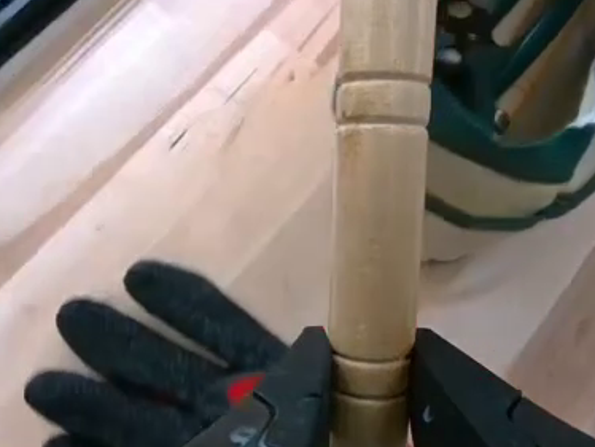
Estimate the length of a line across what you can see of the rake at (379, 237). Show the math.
True span ≈ 1.7 cm
Opposite edges: (334, 234), (423, 240)
Span in pixels = √((423 − 334)² + (240 − 234)²) = 89 px
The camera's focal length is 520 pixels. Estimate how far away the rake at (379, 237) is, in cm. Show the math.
Distance from the camera = focal length × true span / span in pixels = 520 × 1.7 / 89 = 9.9 cm
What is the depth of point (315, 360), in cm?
8.8
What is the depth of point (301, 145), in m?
0.289
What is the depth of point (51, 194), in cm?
27.5
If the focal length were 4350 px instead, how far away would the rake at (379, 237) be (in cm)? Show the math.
Distance from the camera = focal length × true span / span in pixels = 4350 × 1.7 / 89 = 83.1 cm
